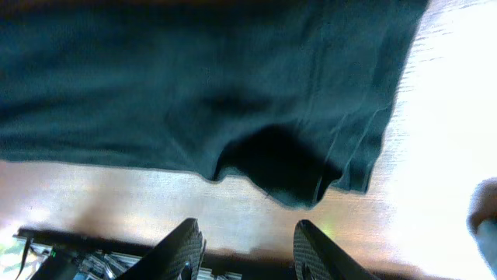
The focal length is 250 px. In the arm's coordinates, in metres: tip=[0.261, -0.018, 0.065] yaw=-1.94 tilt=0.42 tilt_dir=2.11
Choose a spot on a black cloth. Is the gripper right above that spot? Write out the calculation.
Black cloth: pixel (238, 89)
Where the gripper would land: (277, 125)
Error right in the picture ≈ -0.023 m
Error up in the picture ≈ 0.018 m
Picture right, in the arm's axes = (cos(yaw), sin(yaw)) = (cos(-1.94), sin(-1.94)) = (-0.361, -0.933)
Picture up, in the arm's axes = (-sin(yaw), cos(yaw)) = (0.933, -0.361)
Move = error right * picture right + error up * picture up = -0.023 * (-0.361, -0.933) + 0.018 * (0.933, -0.361) = (0.025, 0.015) m
New position = tip + move = (0.261, -0.018) + (0.025, 0.015) = (0.286, -0.003) m
Length of the move = sqrt(0.025^2 + 0.015^2) = 0.029 m
Lined up (within 0.02 m)? 0.029 >= 0.02, so no
